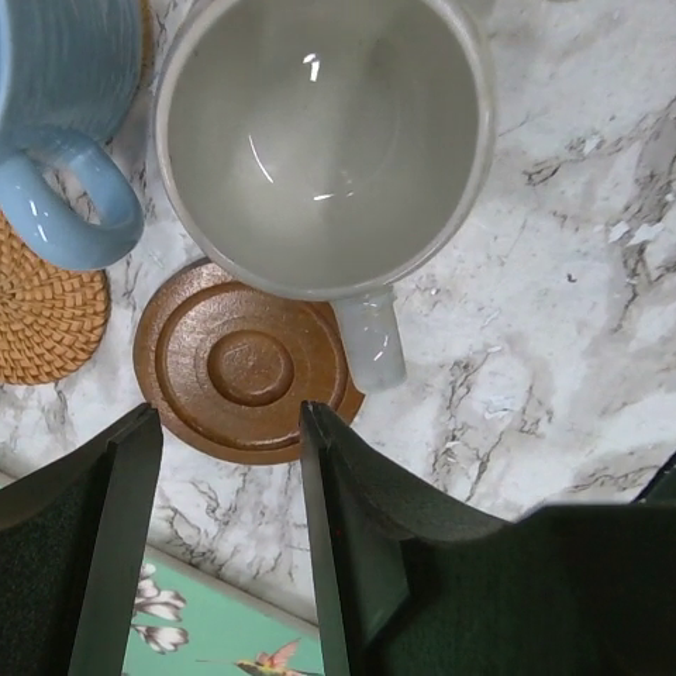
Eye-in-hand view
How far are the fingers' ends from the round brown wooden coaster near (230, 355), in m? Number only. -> 0.11
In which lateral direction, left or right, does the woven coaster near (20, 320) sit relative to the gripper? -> left
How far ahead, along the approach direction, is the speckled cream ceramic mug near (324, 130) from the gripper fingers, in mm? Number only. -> 103
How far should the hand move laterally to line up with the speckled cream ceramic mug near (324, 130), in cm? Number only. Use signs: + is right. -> 3
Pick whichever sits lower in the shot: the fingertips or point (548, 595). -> Point (548, 595)
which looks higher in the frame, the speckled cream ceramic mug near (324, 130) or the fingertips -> The speckled cream ceramic mug near (324, 130)
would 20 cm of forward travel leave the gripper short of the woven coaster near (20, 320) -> No
